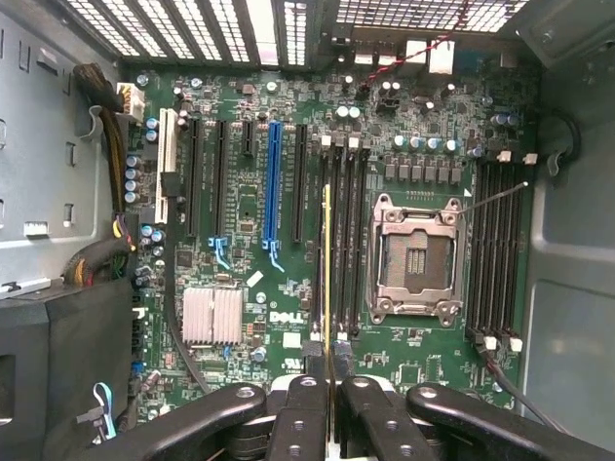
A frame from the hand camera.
If I'm looking through this camera, how far away is point <363, 237>? Answer in a sentence.
The distance from the camera to point <363, 237> is 302 millimeters.

Has point <342, 163> got more than 440 millimeters of space between it and the camera? Write 1 for yes and 0 for no.
0

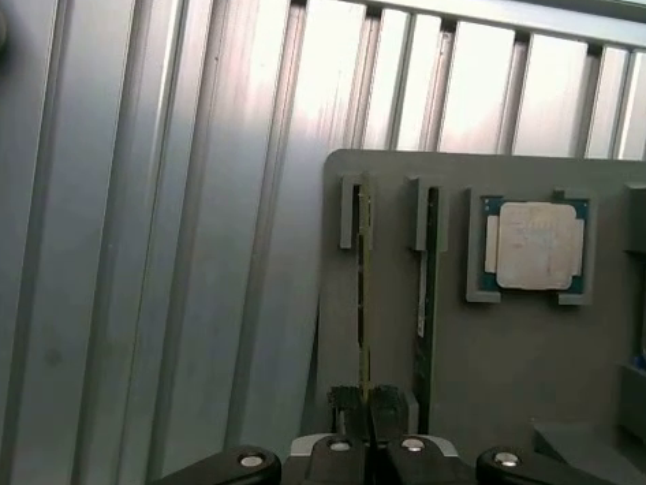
If I'm looking through this camera, how far away is point <587, 450>? Answer in a sentence.
The distance from the camera to point <587, 450> is 260 millimeters.

Has the grey holder at <501, 366> got more than 620 millimeters of space between it and the camera? Write 1 for yes and 0 for no.
0

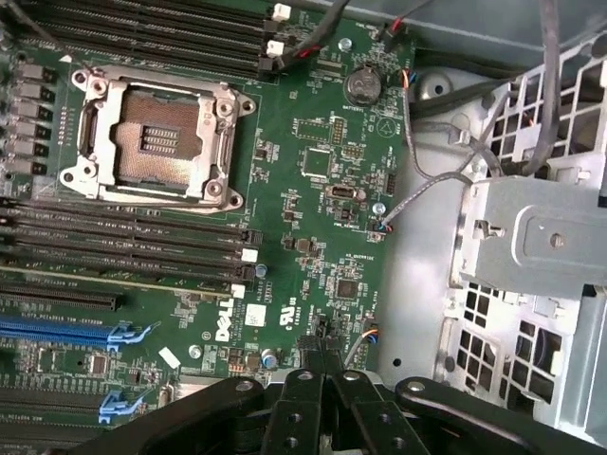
If I'm looking through this camera, how far away is the motherboard at <313, 198>? Answer in a sentence.
The distance from the camera to the motherboard at <313, 198> is 227 millimeters.

Has the empty processor socket at <156, 137> got more than 100 millimeters of space between it and the camera? Write 1 for yes and 0 for no.
1

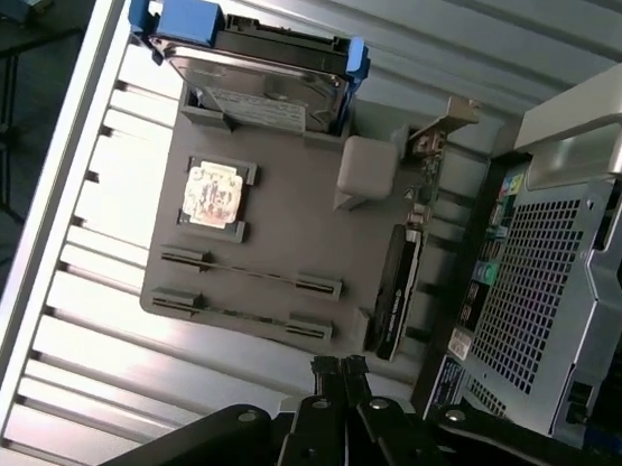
If I'm looking through this camera, how far away is the tray at <296, 220>? Answer in a sentence.
The distance from the camera to the tray at <296, 220> is 362 millimeters.

Has point <587, 420> got more than 98 millimeters of space between it and the camera? Write 1 for yes and 0 for no.
1

